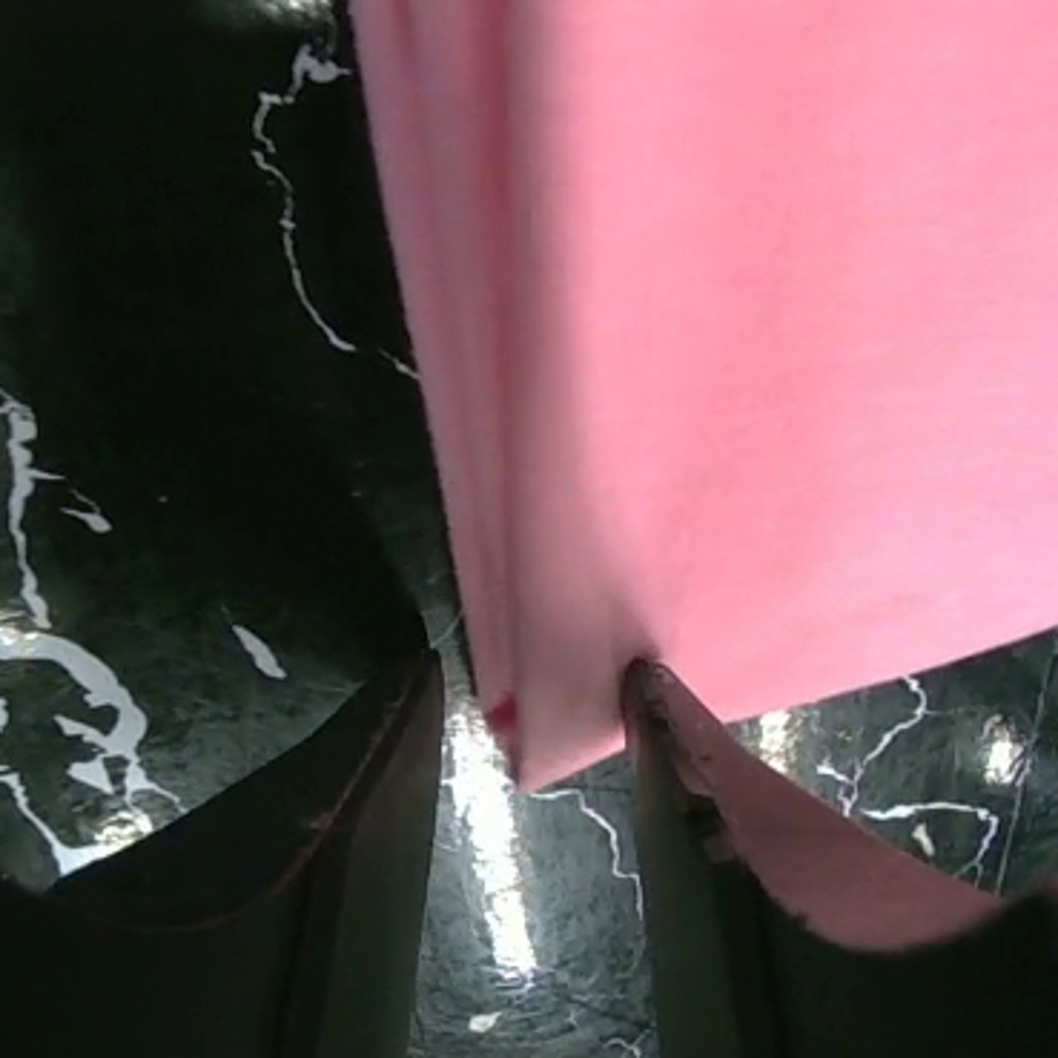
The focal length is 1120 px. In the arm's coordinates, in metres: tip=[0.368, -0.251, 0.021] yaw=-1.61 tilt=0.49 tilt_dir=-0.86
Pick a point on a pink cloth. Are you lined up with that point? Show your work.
Pink cloth: pixel (907, 230)
Going straight down, the gripper lands at: (531, 685)
Gap right in the picture ≈ 0.041 m
Gap up in the picture ≈ 0.061 m
Picture right, in the arm's axes = (cos(yaw), sin(yaw)) = (cos(-1.61), sin(-1.61)) = (-0.039, -0.999)
Picture up, in the arm's axes = (-sin(yaw), cos(yaw)) = (0.999, -0.039)
Move = gap right * picture right + gap up * picture up = 0.041 * (-0.039, -0.999) + 0.061 * (0.999, -0.039) = (0.059, -0.043) m
Target = tip + move = (0.368, -0.251) + (0.059, -0.043) = (0.427, -0.294) m
Distance to move = sqrt(0.059^2 + (-0.043)^2) = 0.073 m
Lined up (within 0.02 m)? 0.073 >= 0.02, so no
